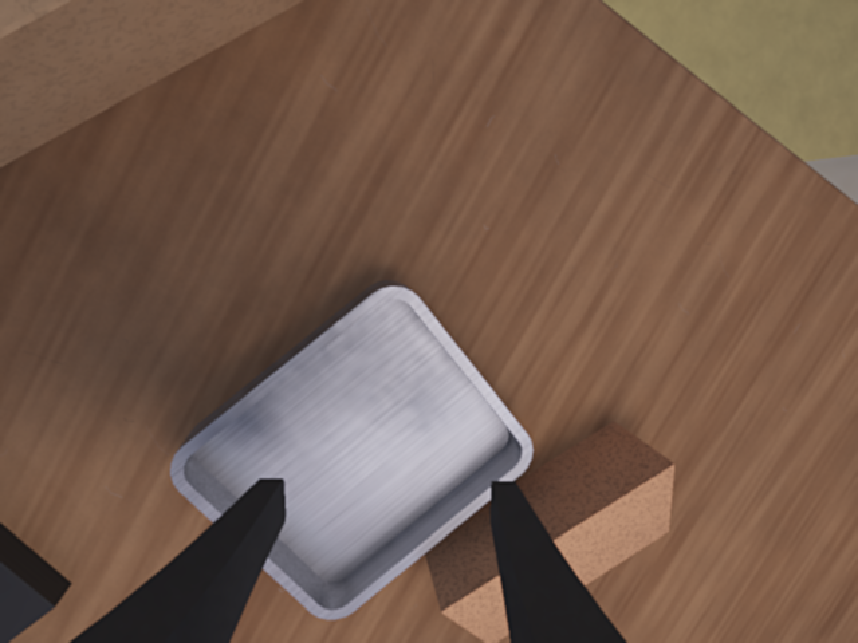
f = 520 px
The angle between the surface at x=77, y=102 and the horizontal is 90 deg.
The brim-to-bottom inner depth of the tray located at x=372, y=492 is 0.014 meters.
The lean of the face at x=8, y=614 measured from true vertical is 90 deg.
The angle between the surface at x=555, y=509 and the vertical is 0 deg.
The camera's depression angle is 75 deg.
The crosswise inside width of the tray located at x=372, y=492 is 0.073 meters.
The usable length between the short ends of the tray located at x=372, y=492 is 0.087 meters.
